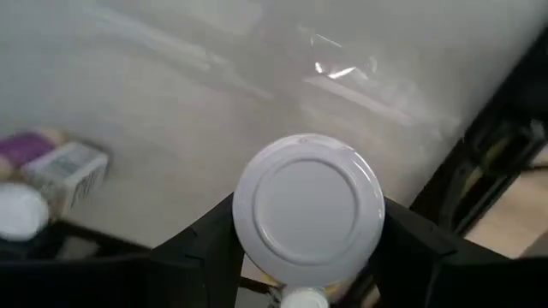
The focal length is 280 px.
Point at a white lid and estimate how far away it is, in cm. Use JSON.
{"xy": [309, 205], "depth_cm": 8.3}
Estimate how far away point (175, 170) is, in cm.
32.5
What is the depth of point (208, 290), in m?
0.062
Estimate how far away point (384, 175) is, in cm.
32.8
